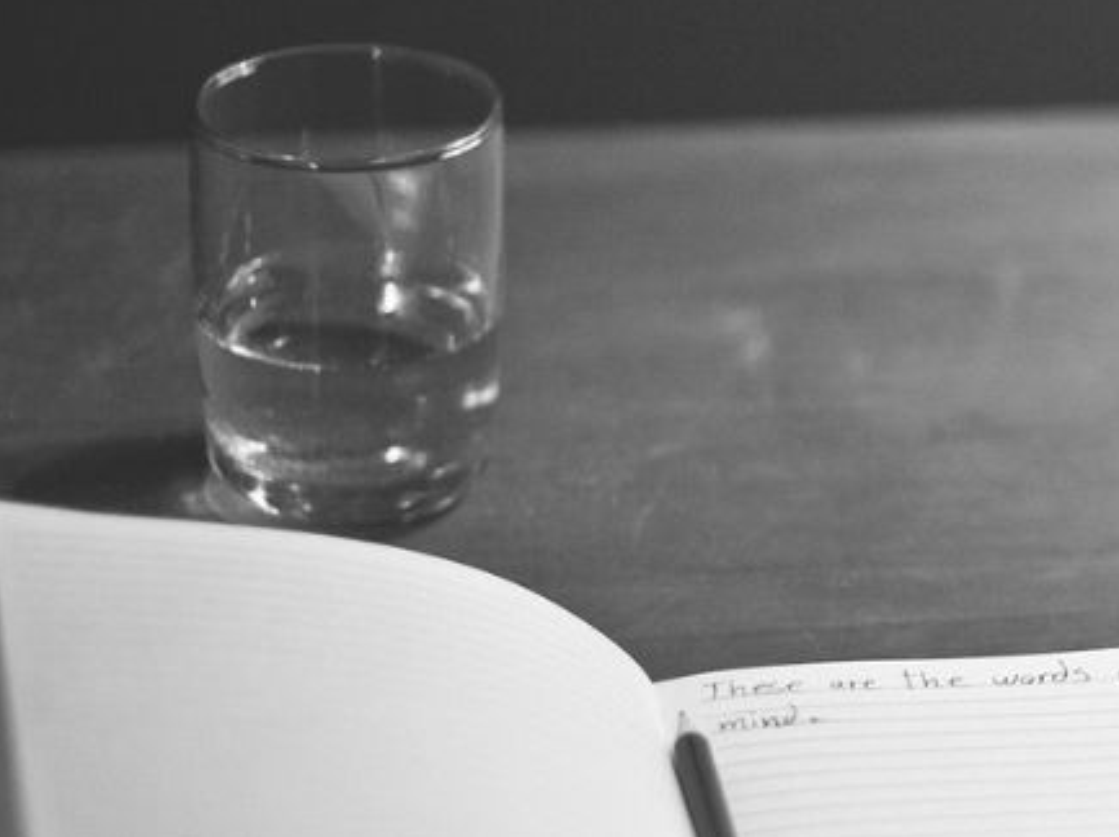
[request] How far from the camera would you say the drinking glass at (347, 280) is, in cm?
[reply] 92.3
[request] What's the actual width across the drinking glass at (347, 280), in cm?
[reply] 6.0
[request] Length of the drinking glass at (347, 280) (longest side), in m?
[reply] 0.095
